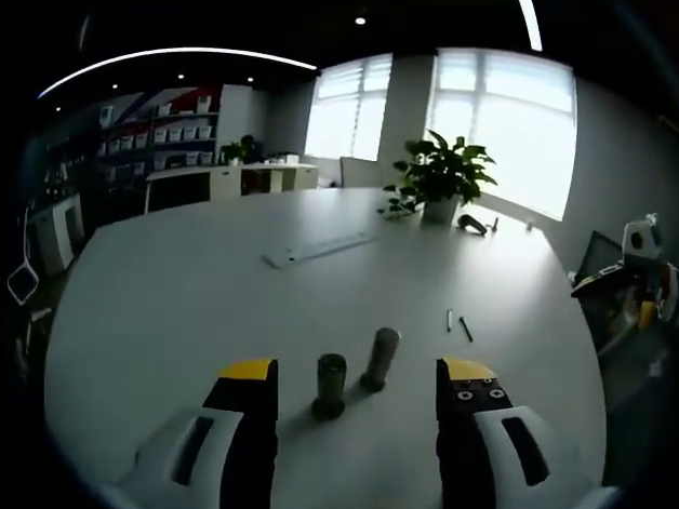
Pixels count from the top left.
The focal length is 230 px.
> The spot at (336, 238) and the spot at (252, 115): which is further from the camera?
spot at (252, 115)
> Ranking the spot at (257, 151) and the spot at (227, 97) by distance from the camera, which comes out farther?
spot at (227, 97)
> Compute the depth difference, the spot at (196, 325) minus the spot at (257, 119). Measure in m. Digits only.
-4.30
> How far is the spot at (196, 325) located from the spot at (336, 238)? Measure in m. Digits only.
0.36
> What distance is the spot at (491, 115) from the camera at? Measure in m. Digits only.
1.72
